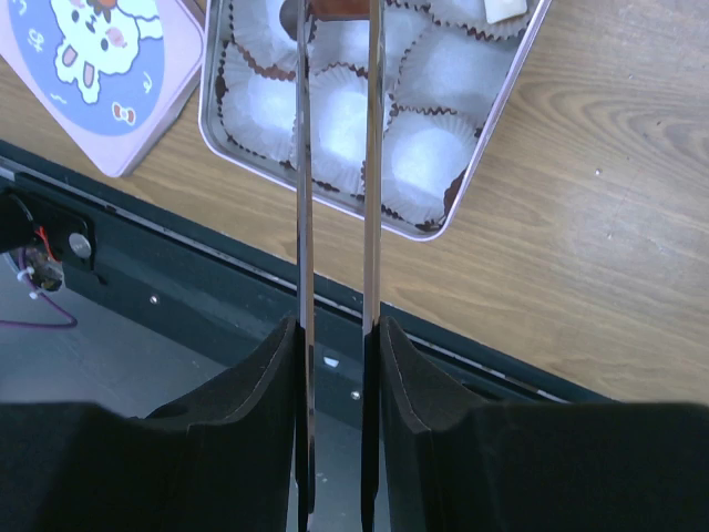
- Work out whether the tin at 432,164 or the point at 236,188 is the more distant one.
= point at 236,188
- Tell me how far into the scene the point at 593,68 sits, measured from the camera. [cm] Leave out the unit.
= 25.2
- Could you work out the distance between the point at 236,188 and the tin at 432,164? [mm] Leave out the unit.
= 176
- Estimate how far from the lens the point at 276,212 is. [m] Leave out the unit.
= 0.372
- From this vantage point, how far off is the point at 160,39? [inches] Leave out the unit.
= 13.0
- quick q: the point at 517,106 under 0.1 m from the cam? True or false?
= false
